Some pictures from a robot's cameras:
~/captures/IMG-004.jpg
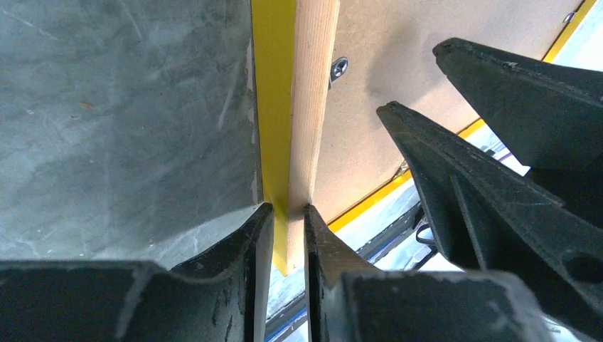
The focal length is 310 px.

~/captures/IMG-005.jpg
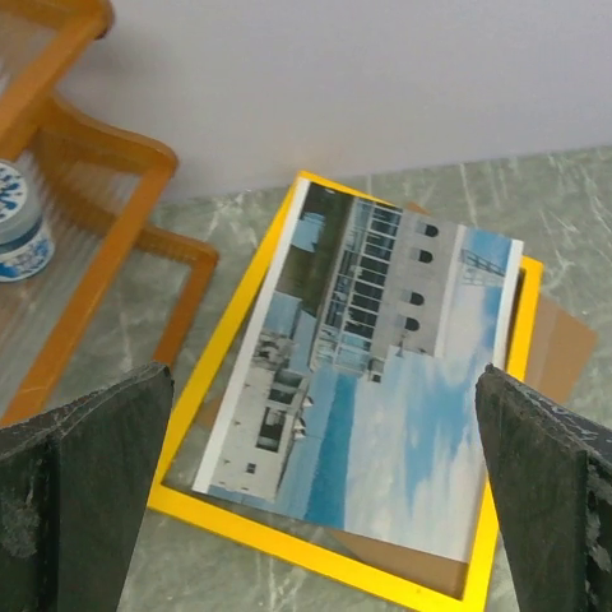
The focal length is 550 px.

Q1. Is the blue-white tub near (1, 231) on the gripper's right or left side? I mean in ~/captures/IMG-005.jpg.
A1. left

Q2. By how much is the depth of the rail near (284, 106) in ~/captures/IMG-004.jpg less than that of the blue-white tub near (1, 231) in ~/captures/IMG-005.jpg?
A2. 11.0 in

